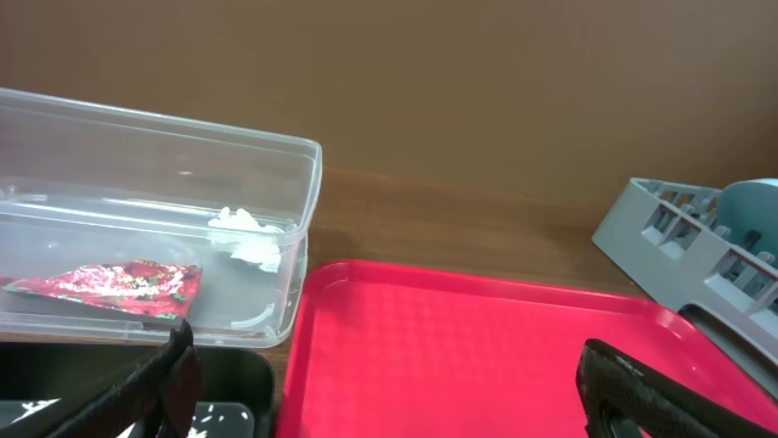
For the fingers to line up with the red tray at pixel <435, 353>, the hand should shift 4 cm to the right.
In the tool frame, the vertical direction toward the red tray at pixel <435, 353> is down.
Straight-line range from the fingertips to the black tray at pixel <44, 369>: 24 cm.
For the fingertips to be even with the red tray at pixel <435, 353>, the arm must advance 17 cm.
